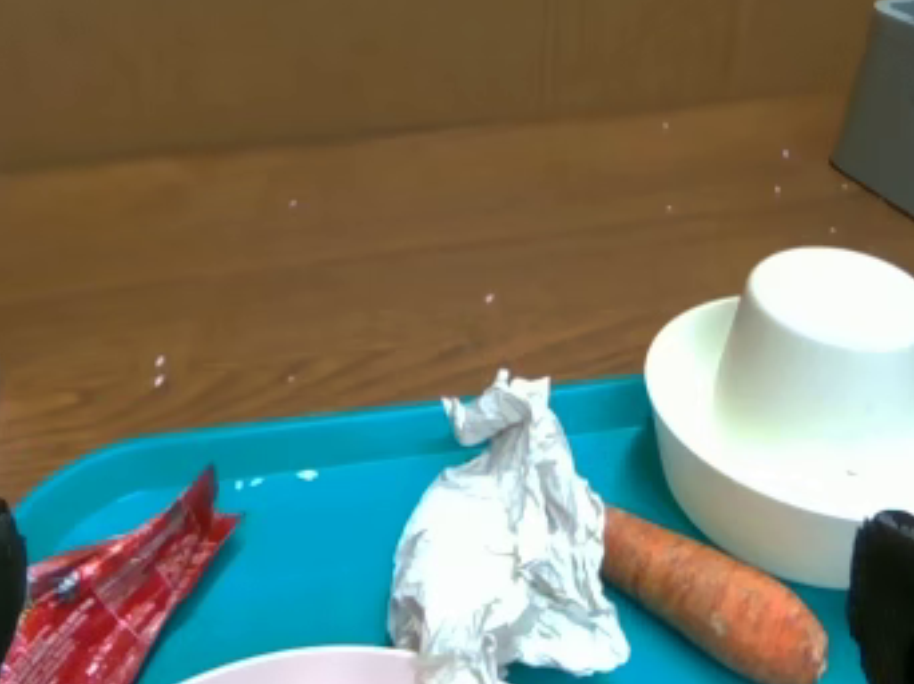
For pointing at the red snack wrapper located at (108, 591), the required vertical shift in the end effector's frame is down.
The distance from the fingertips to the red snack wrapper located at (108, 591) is 212 mm.
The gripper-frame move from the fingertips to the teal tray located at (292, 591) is 49 mm left, 161 mm down and 136 mm forward.
